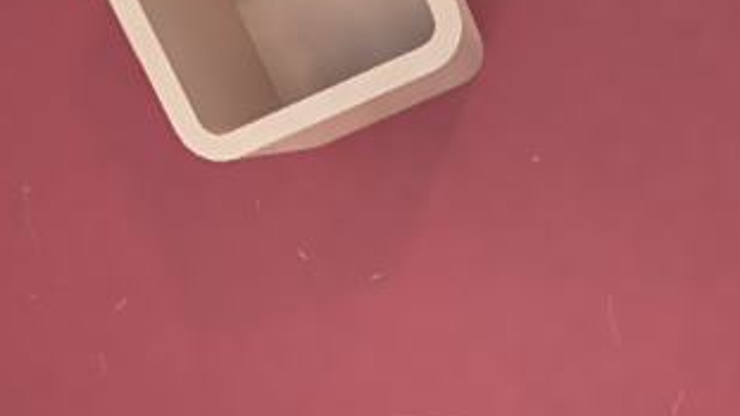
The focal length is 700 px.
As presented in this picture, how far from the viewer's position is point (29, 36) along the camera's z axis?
317 millimetres

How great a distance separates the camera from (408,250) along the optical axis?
0.292 meters

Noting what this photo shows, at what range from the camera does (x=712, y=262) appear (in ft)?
0.861

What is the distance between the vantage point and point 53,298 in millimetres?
331

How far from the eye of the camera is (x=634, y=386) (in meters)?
0.276

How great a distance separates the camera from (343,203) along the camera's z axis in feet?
0.970

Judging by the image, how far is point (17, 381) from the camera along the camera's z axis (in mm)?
340

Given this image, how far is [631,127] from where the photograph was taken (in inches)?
10.38
